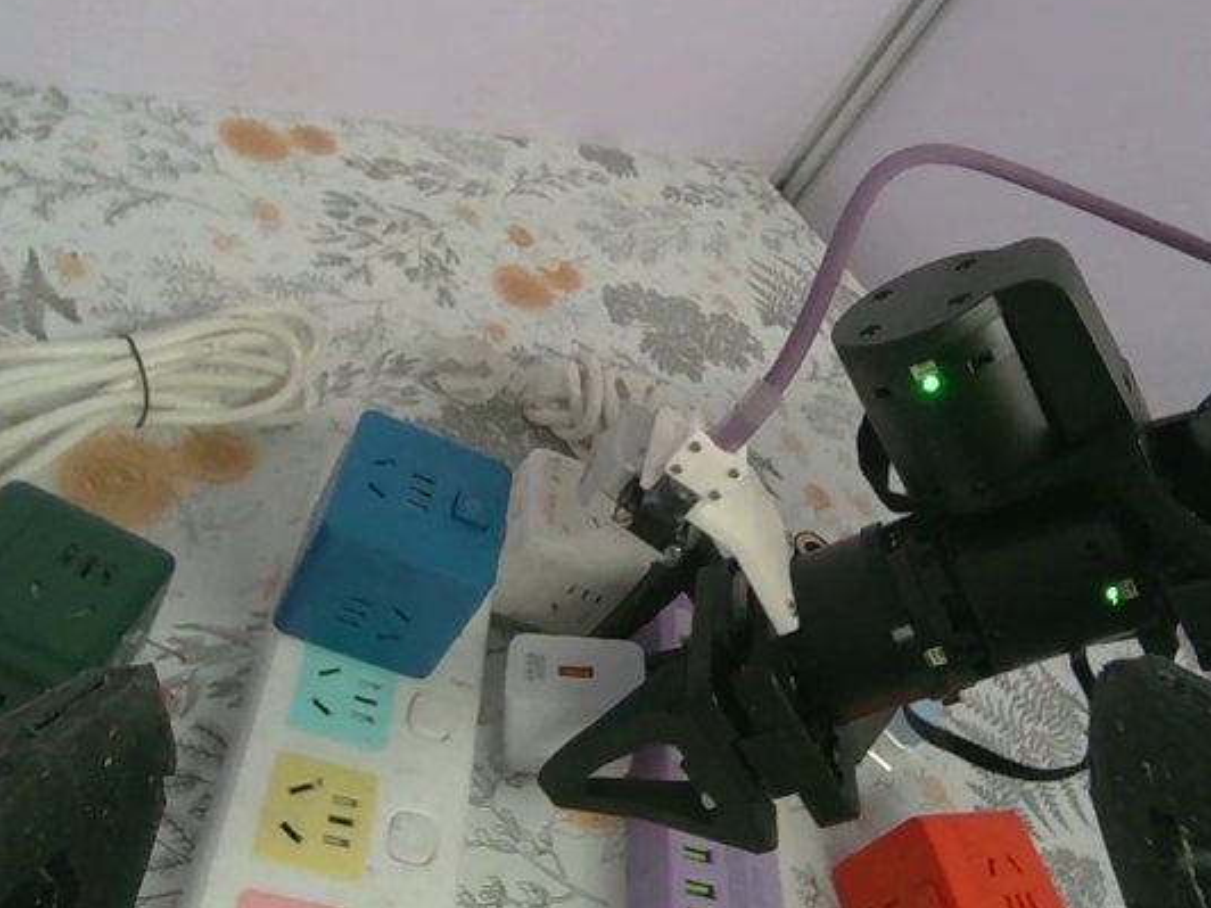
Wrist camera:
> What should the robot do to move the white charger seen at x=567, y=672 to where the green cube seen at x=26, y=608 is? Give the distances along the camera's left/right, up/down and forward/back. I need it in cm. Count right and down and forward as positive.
-15.0, -4.3, -8.1
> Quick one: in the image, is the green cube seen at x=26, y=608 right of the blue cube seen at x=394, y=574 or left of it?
left
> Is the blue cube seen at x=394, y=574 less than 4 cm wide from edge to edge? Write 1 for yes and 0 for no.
0
